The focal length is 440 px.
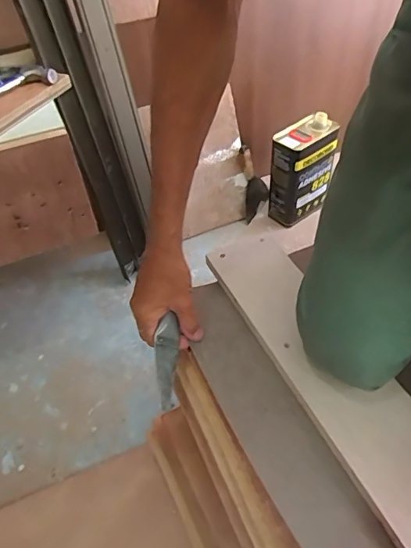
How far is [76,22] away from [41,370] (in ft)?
2.26

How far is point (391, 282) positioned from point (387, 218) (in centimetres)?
5.9

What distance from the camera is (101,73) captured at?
847 millimetres

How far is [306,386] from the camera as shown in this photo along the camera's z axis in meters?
0.48

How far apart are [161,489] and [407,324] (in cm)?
53.2

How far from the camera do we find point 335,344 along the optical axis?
416mm

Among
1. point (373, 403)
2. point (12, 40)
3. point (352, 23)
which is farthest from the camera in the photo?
point (352, 23)

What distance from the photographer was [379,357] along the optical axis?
40.7 cm

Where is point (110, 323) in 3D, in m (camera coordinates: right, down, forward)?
(-0.221, 0.116, 1.025)

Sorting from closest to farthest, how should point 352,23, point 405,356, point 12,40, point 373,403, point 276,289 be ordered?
point 405,356
point 373,403
point 276,289
point 12,40
point 352,23

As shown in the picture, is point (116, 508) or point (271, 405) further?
point (116, 508)

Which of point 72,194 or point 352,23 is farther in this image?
point 352,23

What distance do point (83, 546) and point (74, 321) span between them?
484mm

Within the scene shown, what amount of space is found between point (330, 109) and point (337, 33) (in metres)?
0.20

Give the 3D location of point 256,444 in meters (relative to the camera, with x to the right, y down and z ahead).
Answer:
(0.052, 0.173, 0.446)

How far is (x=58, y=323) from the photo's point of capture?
3.369 feet

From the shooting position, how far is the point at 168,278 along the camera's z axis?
47.4 cm

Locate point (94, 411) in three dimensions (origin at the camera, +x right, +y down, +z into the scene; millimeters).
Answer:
(-220, 271, 870)

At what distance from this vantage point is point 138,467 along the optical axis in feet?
2.54

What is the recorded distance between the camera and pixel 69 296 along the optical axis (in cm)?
107.9

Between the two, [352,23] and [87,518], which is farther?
[352,23]

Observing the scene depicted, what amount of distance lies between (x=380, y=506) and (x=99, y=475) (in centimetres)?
52.6

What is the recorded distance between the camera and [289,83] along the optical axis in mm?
1204
